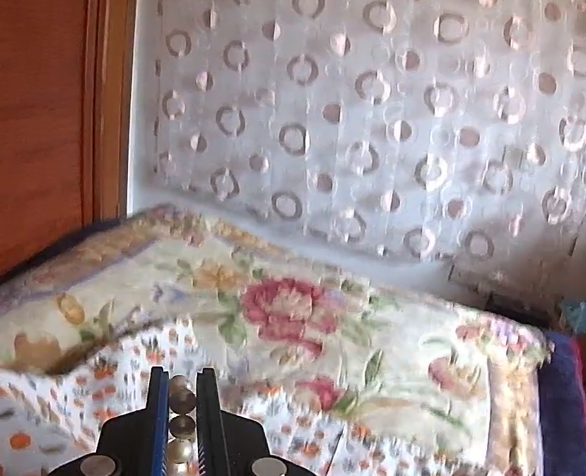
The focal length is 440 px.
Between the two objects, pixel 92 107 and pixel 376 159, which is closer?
pixel 92 107

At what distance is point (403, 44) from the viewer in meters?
1.73

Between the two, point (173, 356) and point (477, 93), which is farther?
point (477, 93)

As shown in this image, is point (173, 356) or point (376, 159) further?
point (376, 159)

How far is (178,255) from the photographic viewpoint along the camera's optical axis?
1204mm

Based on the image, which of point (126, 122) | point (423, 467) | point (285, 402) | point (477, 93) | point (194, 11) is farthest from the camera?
point (126, 122)

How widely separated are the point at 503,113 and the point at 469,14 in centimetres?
43.8

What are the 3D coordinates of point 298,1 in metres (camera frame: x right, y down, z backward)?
(0.083, -1.066, -1.774)

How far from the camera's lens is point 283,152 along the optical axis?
2.04m

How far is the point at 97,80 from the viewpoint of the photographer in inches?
45.18

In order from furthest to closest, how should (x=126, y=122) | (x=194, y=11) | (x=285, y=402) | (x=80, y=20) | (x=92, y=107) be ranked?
(x=126, y=122)
(x=194, y=11)
(x=92, y=107)
(x=80, y=20)
(x=285, y=402)

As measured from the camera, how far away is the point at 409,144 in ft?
6.13

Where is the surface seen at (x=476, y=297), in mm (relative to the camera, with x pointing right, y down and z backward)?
(900, 260, -1967)

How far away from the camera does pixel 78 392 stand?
2.035 ft

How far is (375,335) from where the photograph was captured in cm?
106.2

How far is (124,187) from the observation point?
2264mm

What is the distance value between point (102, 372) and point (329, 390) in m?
0.45

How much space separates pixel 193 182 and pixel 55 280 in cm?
138.9

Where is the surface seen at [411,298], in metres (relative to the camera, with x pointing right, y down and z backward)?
(0.356, 0.169, -1.258)

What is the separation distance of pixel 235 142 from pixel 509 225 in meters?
1.35

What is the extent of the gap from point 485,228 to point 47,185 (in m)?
1.76

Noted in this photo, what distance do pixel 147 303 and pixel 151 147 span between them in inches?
56.90

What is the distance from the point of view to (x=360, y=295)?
47.90 inches
